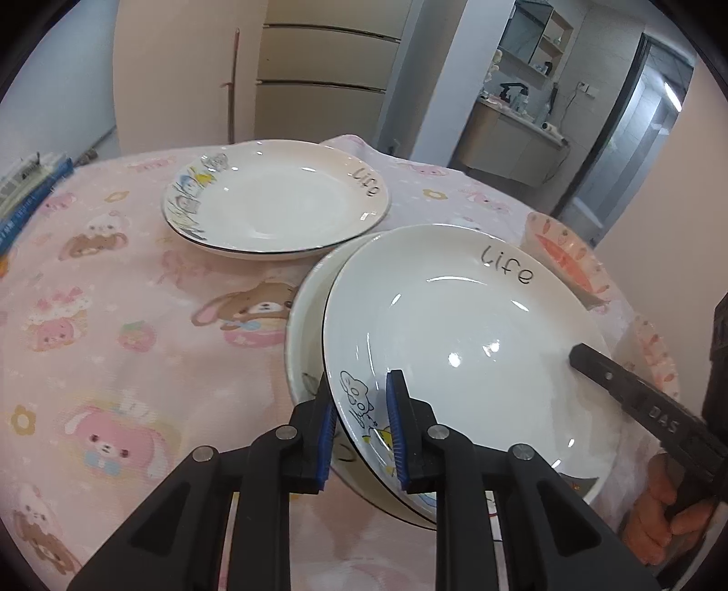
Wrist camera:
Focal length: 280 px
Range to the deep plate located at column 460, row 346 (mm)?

170 mm

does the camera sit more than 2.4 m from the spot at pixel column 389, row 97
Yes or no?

No

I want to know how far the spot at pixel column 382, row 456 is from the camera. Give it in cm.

9.1 cm

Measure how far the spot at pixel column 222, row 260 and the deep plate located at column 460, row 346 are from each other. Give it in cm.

17.7 cm

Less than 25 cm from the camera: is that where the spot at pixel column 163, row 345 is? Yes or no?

Yes

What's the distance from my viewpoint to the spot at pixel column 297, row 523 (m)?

0.102 m

